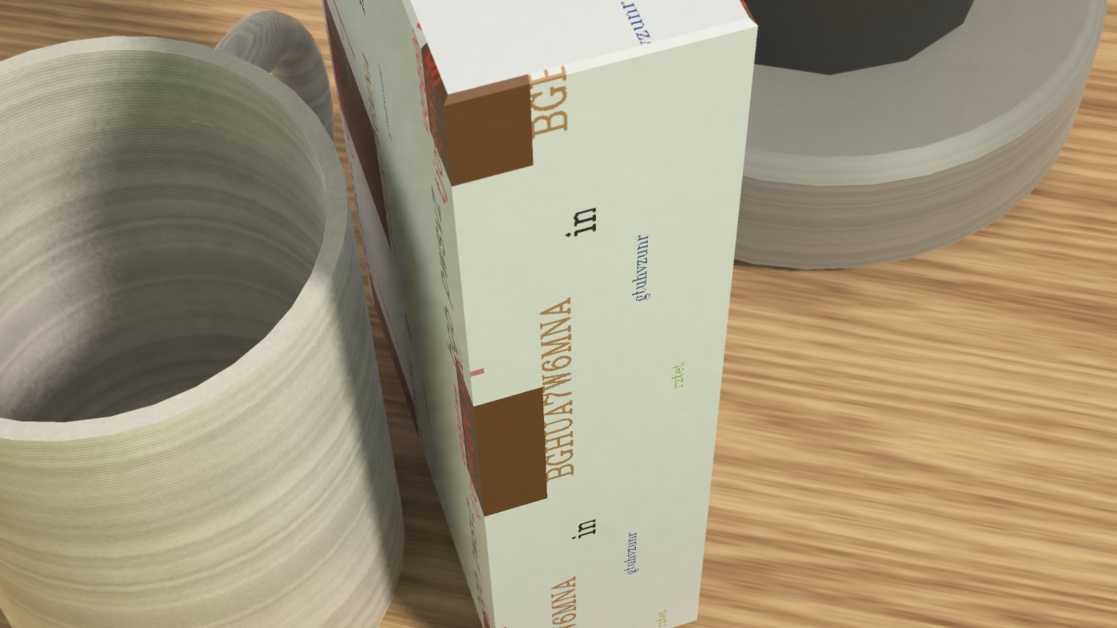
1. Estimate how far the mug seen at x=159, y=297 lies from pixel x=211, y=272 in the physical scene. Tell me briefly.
Estimated: 1.3 centimetres.
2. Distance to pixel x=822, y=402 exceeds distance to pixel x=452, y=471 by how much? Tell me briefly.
Estimated 5.4 centimetres.
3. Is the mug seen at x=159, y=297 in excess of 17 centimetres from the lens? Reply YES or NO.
YES.
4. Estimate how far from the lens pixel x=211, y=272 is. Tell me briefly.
33.3 centimetres.
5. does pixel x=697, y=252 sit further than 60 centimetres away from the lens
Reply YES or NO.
NO.
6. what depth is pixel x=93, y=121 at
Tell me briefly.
Roughly 29.9 centimetres.
